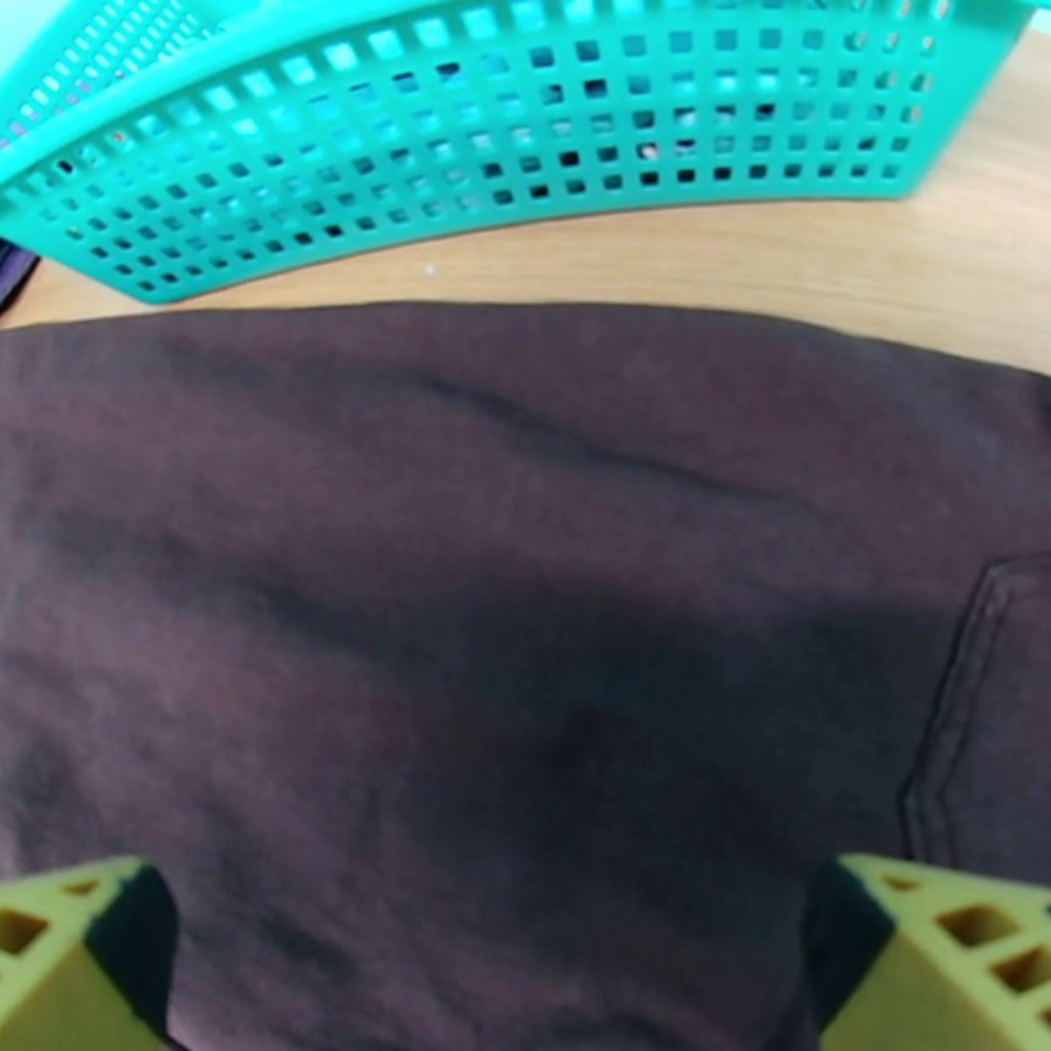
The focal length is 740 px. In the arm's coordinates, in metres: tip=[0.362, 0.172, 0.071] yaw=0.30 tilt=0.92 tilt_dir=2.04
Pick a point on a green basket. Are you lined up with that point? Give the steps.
Green basket: at (178, 149)
Going straight down, the gripper lands at: (563, 893)
Offset right in the picture ≈ -0.079 m
Offset up in the picture ≈ 0.166 m
Picture right, in the arm's axes = (cos(yaw), sin(yaw)) = (cos(0.30), sin(0.30)) = (0.955, 0.296)
Picture up, in the arm's axes = (-sin(yaw), cos(yaw)) = (-0.296, 0.955)
Move = offset right × picture right + offset up × picture up = -0.079 × (0.955, 0.296) + 0.166 × (-0.296, 0.955) = (-0.125, 0.135) m
Goal = tip + move = (0.362, 0.172) + (-0.125, 0.135) = (0.237, 0.307) m
Length of the move = √((-0.125)² + 0.135²) = 0.184 m
Lined up (within 0.02 m)? 0.184 ≥ 0.02, so no
